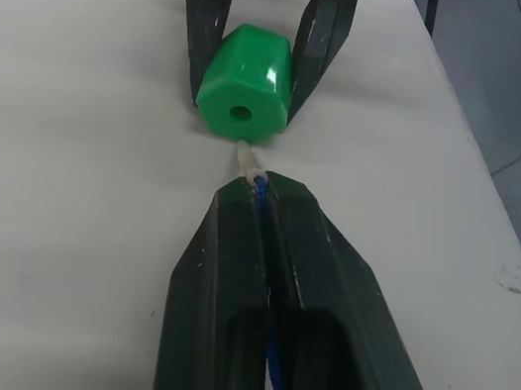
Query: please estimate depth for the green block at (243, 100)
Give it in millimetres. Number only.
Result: 124
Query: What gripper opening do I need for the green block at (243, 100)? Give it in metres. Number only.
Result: 0.029
